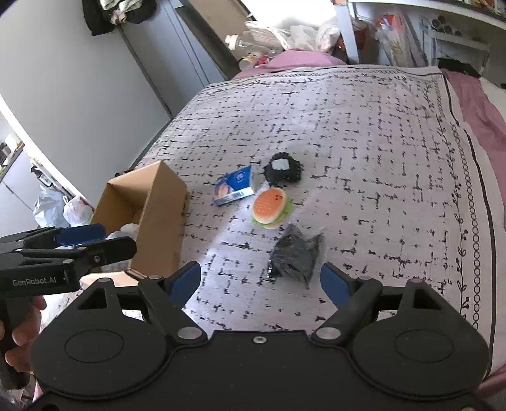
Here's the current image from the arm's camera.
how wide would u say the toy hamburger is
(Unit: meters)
0.052 m.
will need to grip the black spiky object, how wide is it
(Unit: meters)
0.059 m.
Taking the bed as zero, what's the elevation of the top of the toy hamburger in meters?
0.033 m.
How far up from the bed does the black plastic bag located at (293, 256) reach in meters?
0.043 m.
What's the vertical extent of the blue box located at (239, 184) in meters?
0.022 m.
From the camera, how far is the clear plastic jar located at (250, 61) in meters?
0.816 m.
